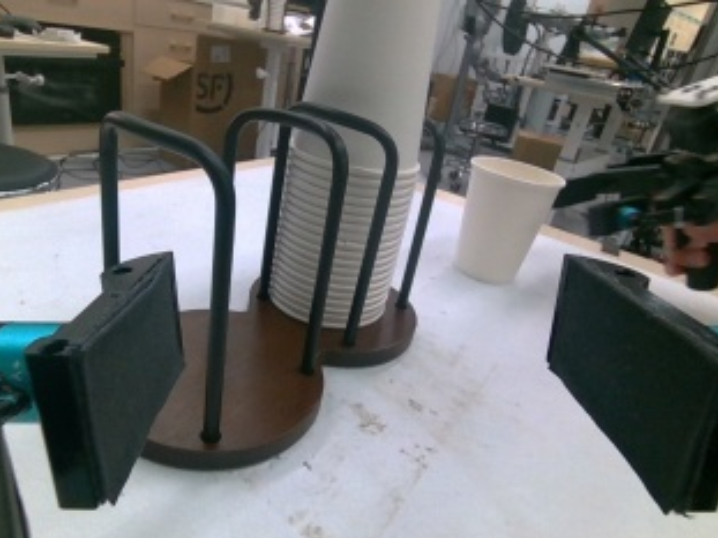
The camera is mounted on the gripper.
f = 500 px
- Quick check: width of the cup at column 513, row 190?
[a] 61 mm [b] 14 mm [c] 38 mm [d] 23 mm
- a
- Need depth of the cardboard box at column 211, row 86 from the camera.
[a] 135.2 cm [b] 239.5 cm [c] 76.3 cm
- b
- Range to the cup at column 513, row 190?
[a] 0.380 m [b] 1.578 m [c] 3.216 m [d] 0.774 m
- a
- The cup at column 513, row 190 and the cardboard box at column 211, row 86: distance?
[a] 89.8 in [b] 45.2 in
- a
